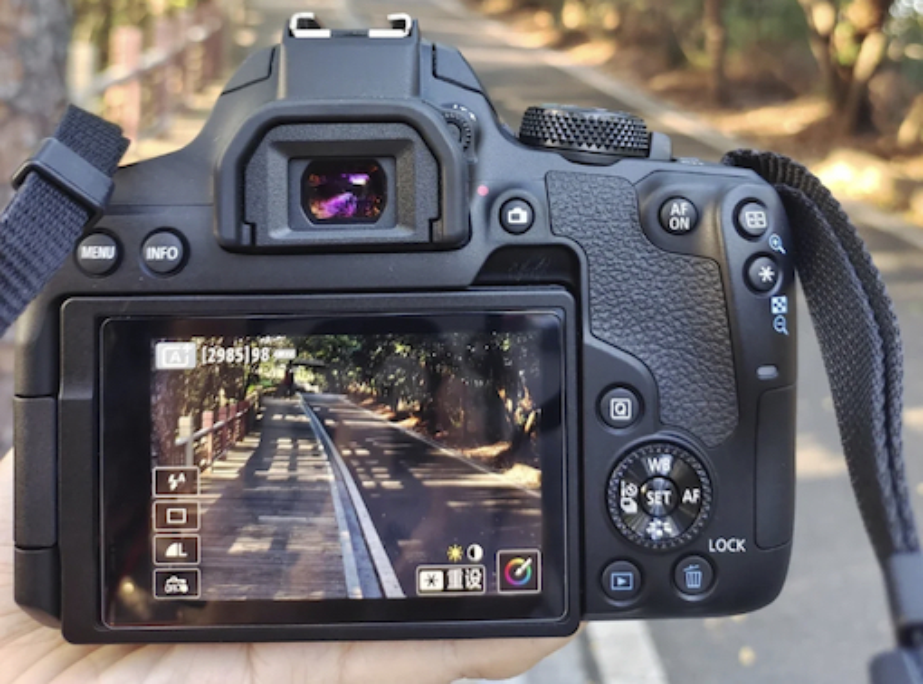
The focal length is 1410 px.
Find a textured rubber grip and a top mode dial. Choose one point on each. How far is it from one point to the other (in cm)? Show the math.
Textured rubber grip: pixel (652, 303), depth ≈ 24.3 cm
Top mode dial: pixel (585, 131), depth ≈ 24.4 cm
Gap in the image plane ≈ 3.2 cm
Depth gap = 24.4 − 24.3 = 0.1 cm
Distance = √(gap in the image plane² + depth gap²) = √(3.2² + 0.1²) = 3.2 cm
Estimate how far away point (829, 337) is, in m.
0.248
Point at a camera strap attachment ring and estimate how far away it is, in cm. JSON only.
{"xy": [69, 176], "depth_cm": 23.0}
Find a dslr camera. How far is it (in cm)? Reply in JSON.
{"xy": [406, 373], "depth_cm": 24.0}
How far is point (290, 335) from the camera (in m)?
0.239
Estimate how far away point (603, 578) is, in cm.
24.7
